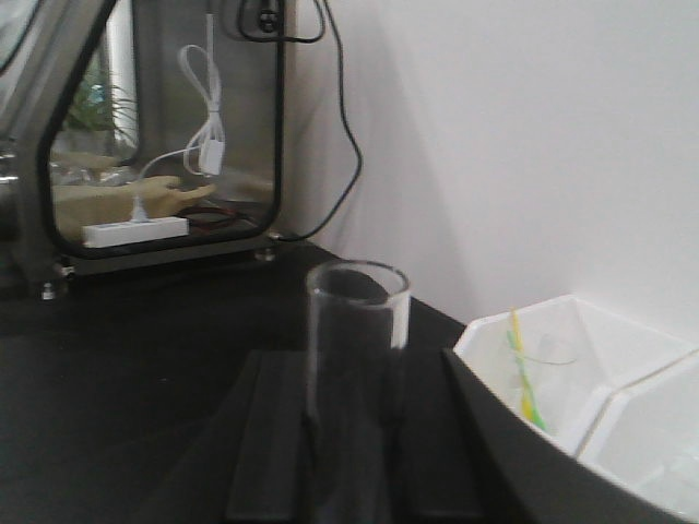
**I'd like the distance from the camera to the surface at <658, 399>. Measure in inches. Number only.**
20.2

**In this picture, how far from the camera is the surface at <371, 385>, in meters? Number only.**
0.092

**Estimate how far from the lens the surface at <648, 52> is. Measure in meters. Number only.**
0.597

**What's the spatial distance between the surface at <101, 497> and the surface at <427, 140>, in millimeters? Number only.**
655

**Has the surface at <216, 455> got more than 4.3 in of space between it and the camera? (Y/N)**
N.

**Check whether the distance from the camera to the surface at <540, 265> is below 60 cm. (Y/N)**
N.

